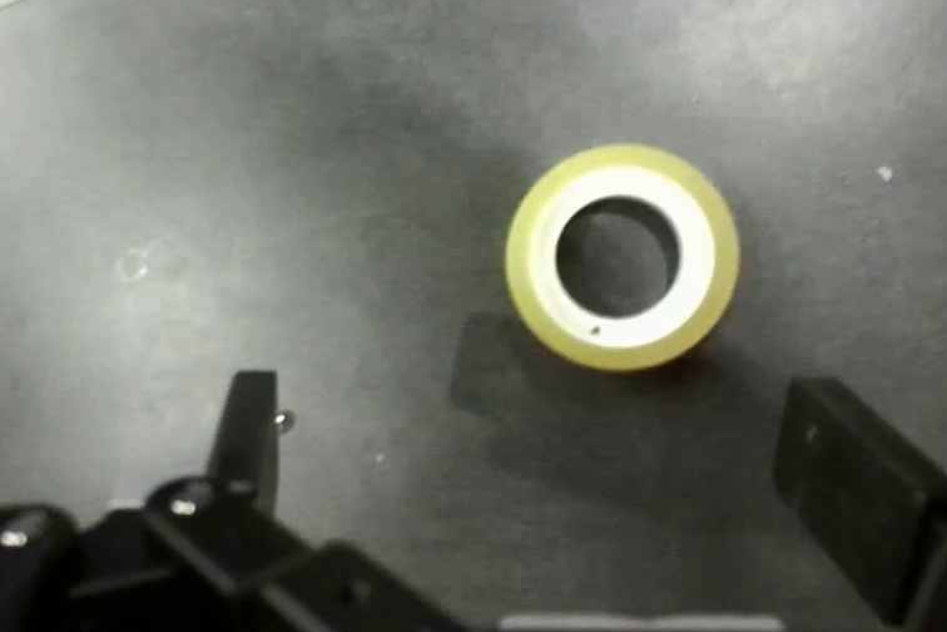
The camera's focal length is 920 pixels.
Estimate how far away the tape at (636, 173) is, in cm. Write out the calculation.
Actual size ≈ 4.6 cm
Edges: (506, 258), (738, 258)
Size in pixels = 738 - 506 = 232 px
Distance from the camera = focal length × actual size / size in pixels = 920 × 4.6 / 232 = 18.2 cm
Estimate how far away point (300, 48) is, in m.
0.22
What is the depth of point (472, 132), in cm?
20.7
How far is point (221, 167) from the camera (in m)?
0.22
